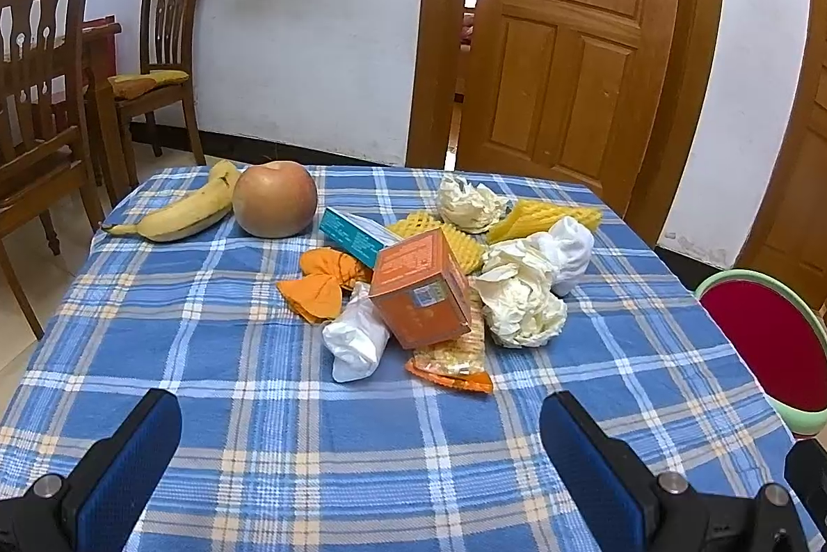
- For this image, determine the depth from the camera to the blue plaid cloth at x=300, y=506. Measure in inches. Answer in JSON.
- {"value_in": 7.1}
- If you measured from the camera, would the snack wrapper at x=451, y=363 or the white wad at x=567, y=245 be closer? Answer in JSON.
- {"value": "snack wrapper"}
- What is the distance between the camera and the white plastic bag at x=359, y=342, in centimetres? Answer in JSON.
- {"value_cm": 23.4}
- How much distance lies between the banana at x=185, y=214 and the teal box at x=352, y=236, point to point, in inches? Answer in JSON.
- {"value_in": 6.0}
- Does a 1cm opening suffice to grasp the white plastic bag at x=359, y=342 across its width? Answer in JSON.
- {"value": false}
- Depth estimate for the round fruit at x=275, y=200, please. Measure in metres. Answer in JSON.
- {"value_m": 0.332}
